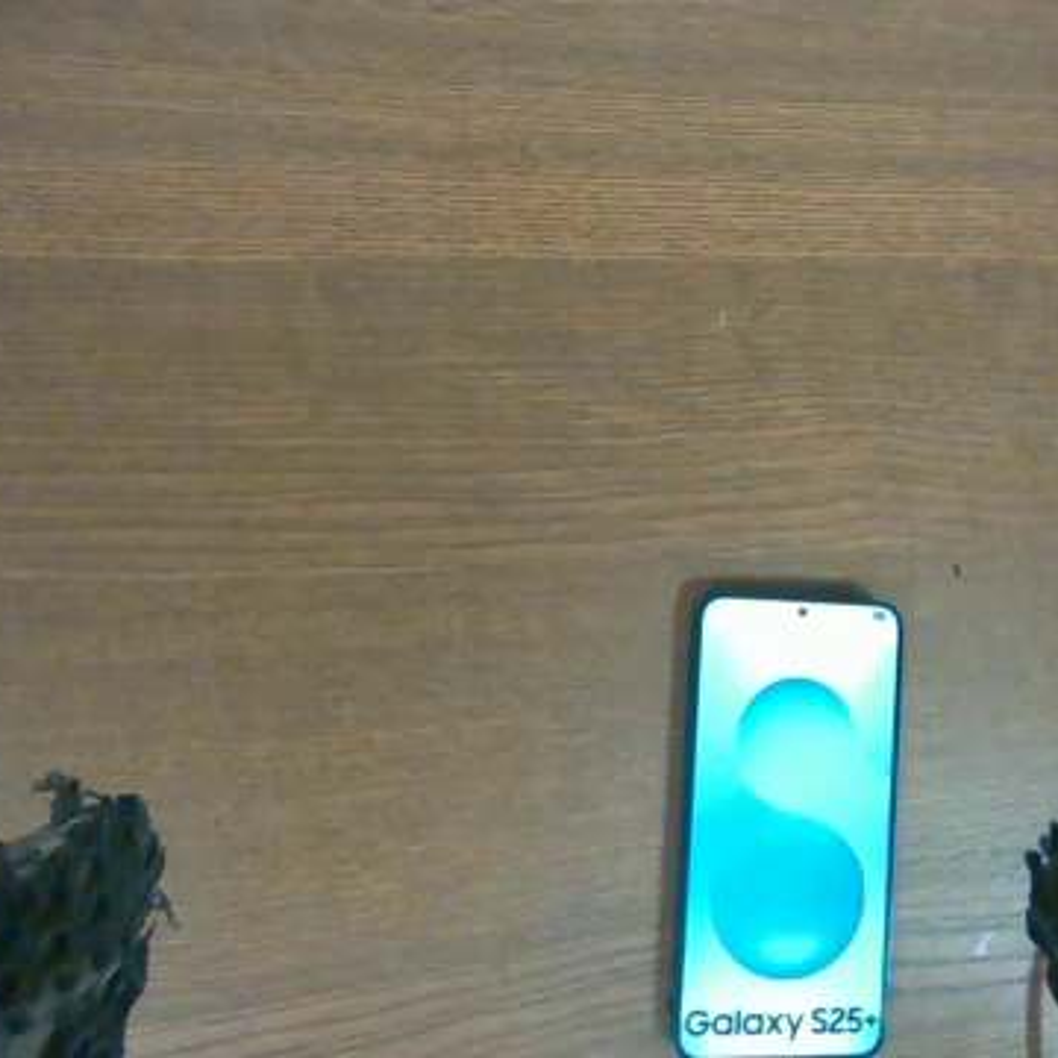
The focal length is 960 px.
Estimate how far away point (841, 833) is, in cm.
33.2
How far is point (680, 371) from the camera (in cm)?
34.2
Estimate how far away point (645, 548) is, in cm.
33.5
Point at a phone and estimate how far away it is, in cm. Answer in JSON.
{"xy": [794, 718], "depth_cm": 33.2}
